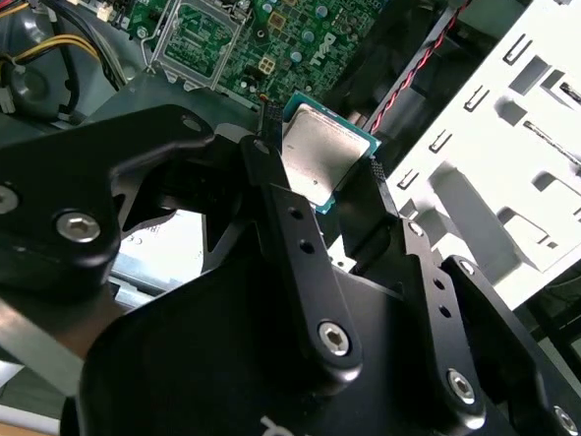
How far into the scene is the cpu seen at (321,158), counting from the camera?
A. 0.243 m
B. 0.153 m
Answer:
B
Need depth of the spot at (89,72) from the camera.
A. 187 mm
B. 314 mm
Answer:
B
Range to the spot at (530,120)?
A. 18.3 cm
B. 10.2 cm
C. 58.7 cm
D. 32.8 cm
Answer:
D
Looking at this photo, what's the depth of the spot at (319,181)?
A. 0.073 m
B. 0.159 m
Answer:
B
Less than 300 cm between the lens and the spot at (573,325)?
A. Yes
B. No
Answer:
A
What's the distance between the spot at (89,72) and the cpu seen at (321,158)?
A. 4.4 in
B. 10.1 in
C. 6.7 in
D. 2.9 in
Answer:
B
